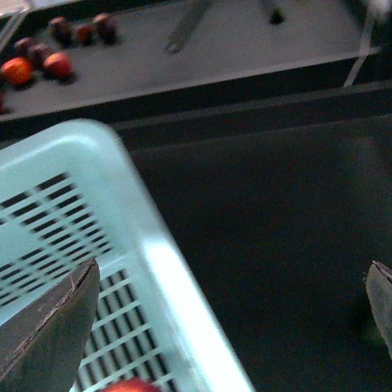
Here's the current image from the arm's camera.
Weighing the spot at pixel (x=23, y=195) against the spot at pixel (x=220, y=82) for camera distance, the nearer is the spot at pixel (x=23, y=195).
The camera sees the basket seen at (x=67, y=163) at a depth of 24.7 cm.
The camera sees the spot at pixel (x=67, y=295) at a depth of 8.0 cm.
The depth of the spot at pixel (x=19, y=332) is 6.9 cm.
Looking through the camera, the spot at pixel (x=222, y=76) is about 75.4 cm away.
